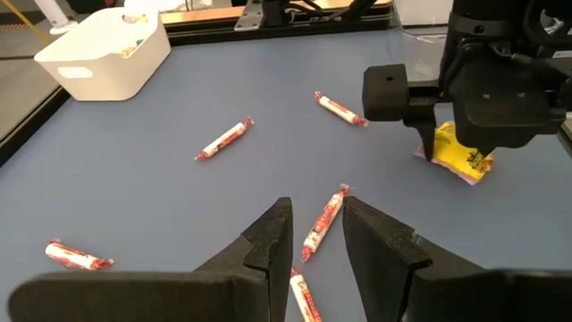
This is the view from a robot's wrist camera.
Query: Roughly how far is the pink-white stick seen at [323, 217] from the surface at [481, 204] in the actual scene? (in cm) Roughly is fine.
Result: 15
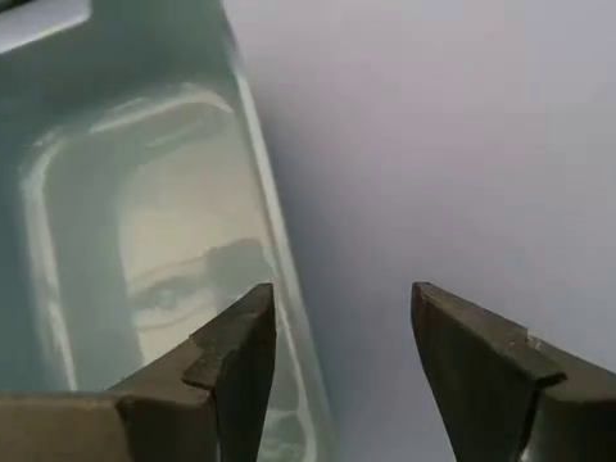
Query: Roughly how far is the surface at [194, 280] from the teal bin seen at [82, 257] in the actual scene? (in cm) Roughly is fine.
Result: 4
